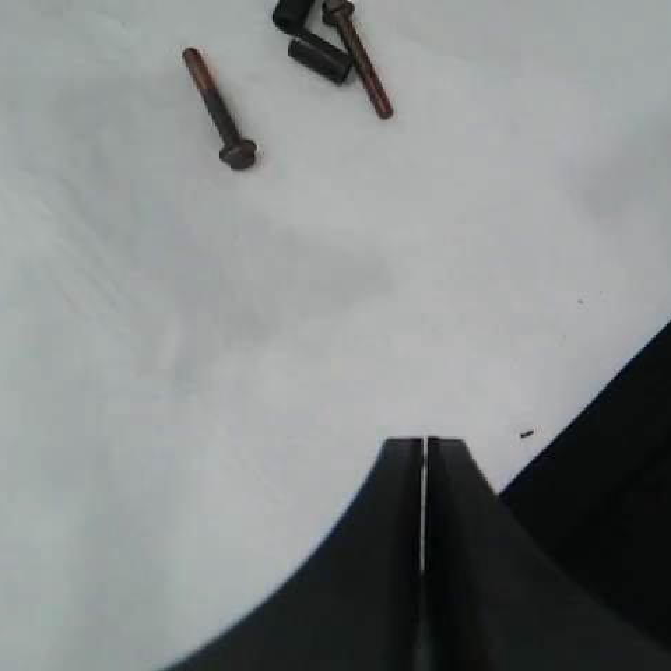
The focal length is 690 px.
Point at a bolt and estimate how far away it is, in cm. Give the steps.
Location: (239, 153)
Opposite edges: (185, 65), (247, 167)
Size in the image = sqrt((247 - 185)**2 + (167 - 65)**2) = 119 px
Actual size ~ 6.6 cm
Distance = focal length * actual size / size in the image = 690 * 6.6 / 119 = 38.3 cm
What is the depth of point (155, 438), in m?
0.341
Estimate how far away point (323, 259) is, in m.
0.378
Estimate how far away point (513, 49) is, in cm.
43.1
